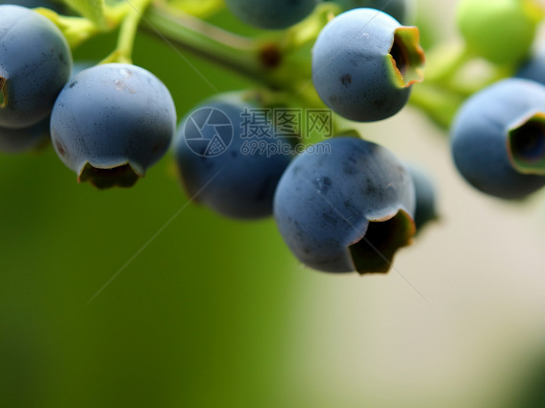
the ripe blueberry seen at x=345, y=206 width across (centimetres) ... 1.3
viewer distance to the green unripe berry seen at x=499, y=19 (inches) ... 4.5
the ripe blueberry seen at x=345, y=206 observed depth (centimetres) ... 9.0
